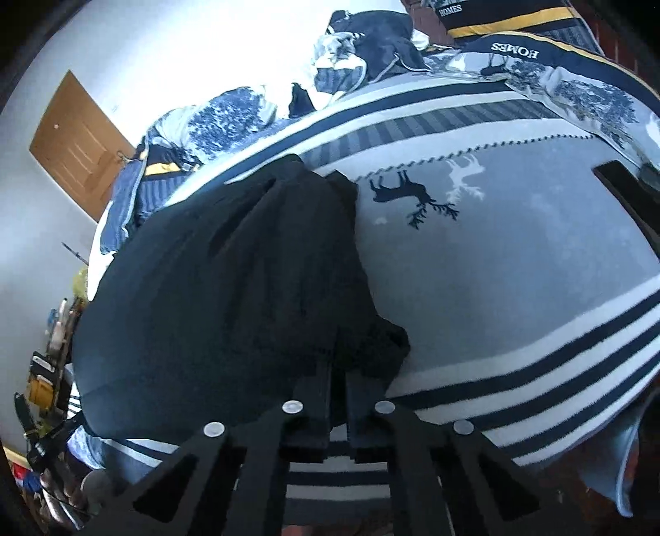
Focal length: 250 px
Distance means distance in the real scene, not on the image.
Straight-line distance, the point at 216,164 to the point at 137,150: 575 mm.
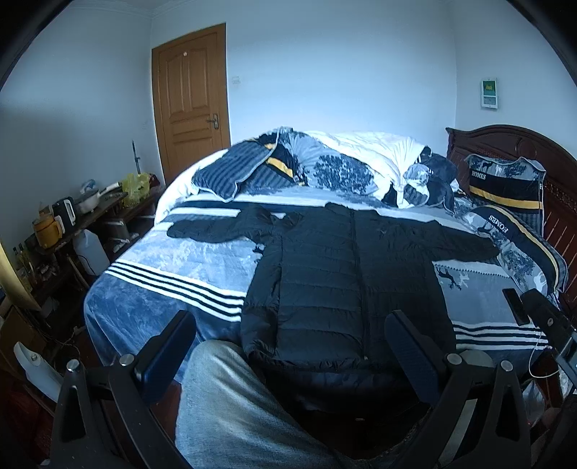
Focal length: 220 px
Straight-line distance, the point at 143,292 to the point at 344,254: 596 mm.
